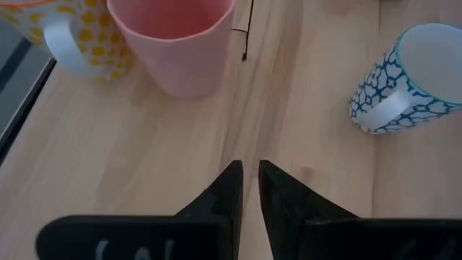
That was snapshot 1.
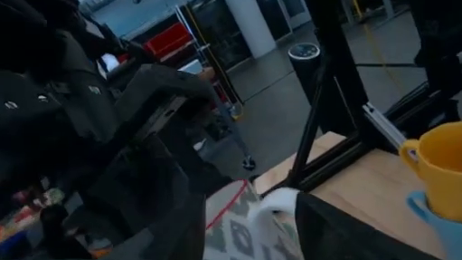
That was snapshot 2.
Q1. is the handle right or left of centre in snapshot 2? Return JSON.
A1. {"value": "right"}

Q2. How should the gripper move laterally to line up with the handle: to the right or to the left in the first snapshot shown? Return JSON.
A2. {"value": "right"}

